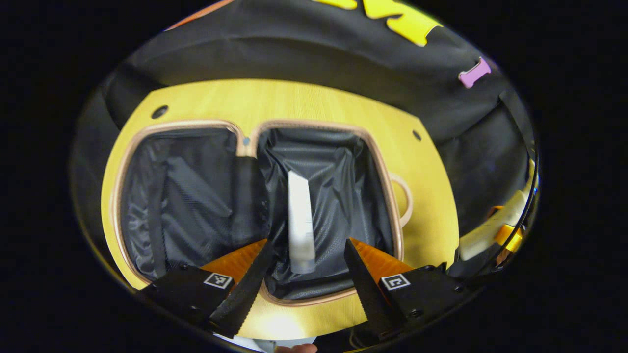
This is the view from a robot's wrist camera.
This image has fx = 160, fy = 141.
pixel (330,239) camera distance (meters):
0.230
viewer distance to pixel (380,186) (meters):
0.248
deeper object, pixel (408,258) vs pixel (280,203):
pixel (408,258)
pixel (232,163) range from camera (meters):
0.177
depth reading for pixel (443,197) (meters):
0.422
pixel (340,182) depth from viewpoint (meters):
0.274
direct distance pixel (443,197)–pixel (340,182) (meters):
0.465
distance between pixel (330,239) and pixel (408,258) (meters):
0.250
